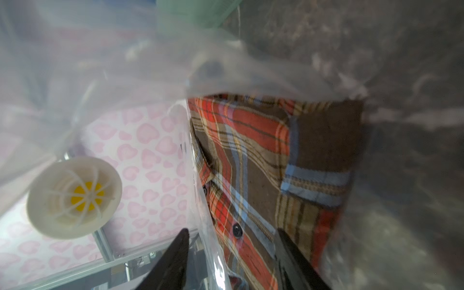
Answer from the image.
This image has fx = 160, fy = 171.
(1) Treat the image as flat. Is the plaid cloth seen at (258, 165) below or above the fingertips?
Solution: above
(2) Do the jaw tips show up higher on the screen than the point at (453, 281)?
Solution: yes
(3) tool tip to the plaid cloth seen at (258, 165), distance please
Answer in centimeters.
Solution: 5.7
